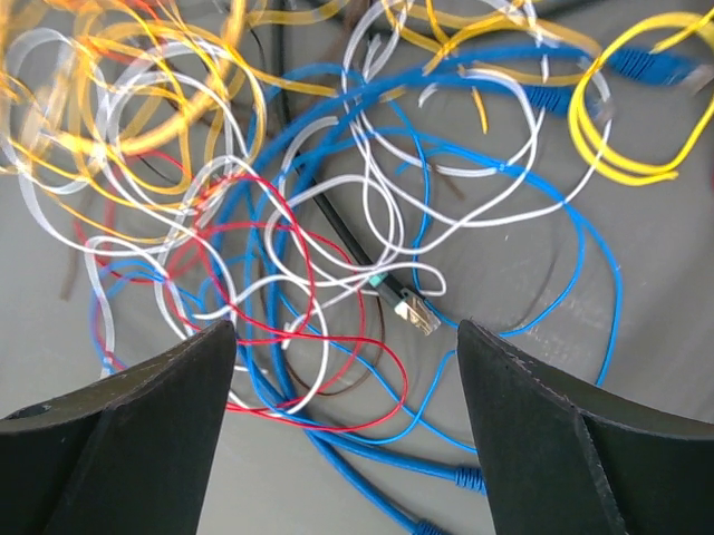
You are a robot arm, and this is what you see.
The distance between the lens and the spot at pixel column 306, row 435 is 0.264 metres.
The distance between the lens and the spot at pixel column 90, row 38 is 0.270 metres.
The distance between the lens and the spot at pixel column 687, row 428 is 0.063 metres.
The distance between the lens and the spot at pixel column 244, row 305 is 0.263 metres.
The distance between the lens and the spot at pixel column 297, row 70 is 0.244 metres.
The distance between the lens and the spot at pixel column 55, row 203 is 0.285 metres.
